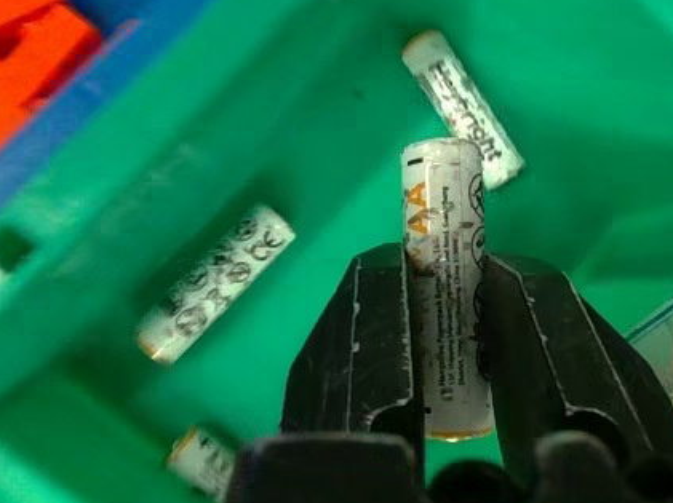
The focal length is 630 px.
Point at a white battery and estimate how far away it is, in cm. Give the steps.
Location: (430, 59)
Edge pixels: (416, 37), (509, 179)
Span in pixels = sqrt((509 - 416)^2 + (179 - 37)^2) = 170 px
Real span: about 4.9 cm
Distance from the camera = focal length * real span / span in pixels = 630 * 4.9 / 170 = 18.2 cm
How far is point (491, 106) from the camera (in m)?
0.193
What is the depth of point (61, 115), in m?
0.104
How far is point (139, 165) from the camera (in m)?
0.105
